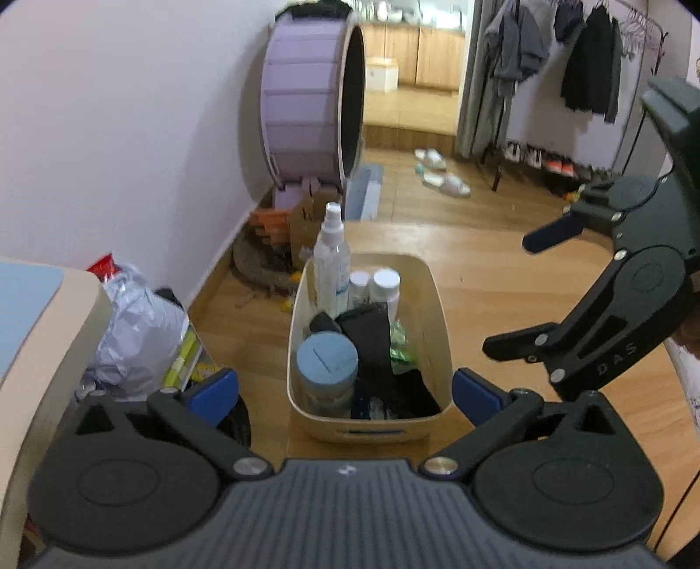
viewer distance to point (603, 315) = 113 mm.
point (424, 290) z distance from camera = 362 mm.
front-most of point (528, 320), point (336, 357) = Point (336, 357).
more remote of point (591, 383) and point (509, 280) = Point (509, 280).
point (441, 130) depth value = 1963 mm.
